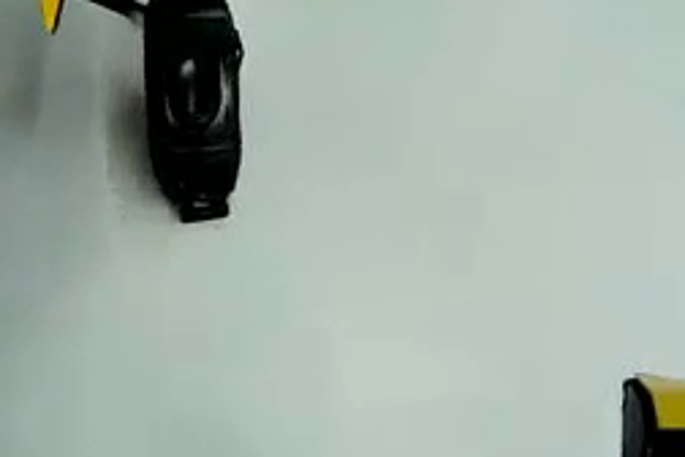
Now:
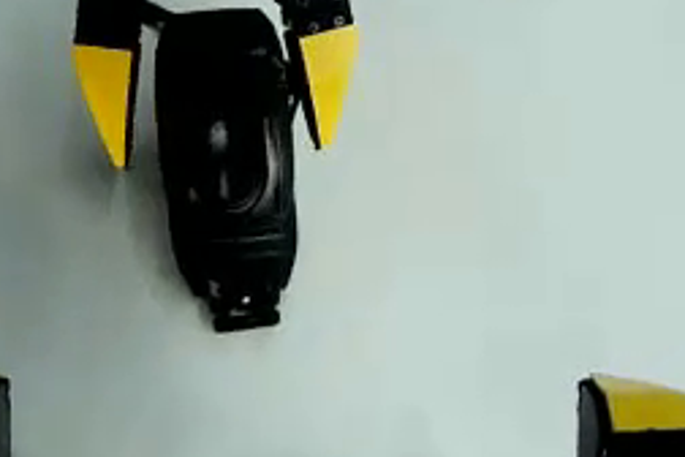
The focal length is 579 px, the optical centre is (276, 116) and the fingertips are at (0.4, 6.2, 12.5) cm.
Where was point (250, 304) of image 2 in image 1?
[208, 199]
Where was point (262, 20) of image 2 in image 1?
out of view
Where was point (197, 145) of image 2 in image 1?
[171, 76]
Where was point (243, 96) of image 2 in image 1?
[205, 44]
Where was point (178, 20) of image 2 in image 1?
out of view
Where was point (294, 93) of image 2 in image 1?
[240, 49]
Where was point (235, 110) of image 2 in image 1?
[199, 53]
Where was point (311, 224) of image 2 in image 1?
[252, 154]
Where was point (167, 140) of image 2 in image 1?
[150, 85]
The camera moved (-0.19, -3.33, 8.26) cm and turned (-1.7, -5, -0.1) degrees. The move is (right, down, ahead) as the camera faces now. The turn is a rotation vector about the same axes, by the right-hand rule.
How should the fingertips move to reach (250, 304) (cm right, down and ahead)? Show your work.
Same point in image 1: (208, 199)
Lens distortion: small
Corrected for the turn = (208, 199) rotated by (1.7, 5, 0.1) degrees = (259, 181)
Disparity in y = 181 - 304 = -123 px
Pixels from centre = 181 - 116 = 65 px
Depth = (focal length * move down - pixels from centre * move ahead) / disparity = (579 * (-3.33) - 65 * 8.26) / (-123) = (-1928.07 - 536.9) / (-123) = -2464.97 / (-123) = 20.0 cm
Right of the camera ~ -0.9 cm
Down from the camera ~ 6.8 cm
From the fingertips = (right, down, depth) - fingertips = (-0.9, 6.8, 20.0) - (0.4, 6.2, 12.5) = (-1.3, 0.6, 7.5) cm
Between the fingers? no
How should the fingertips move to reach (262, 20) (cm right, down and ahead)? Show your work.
Same point in image 1: out of view, so can't triangulate
Estimated depth ~ 19.3 cm
Right of the camera = (x - centre x) * depth / focal length = (262 - 276) * 19.3 / 579 = -0.5 cm
Down from the camera = (y - centre y) * depth / focal length = (20 - 116) * 19.3 / 579 = -3.2 cm
From the fingertips = (right, down, depth) - fingertips = (-0.5, -3.2, 19.3) - (0.4, 6.2, 12.5) = (-0.9, -9.4, 6.8) cm
Between the fingers? no
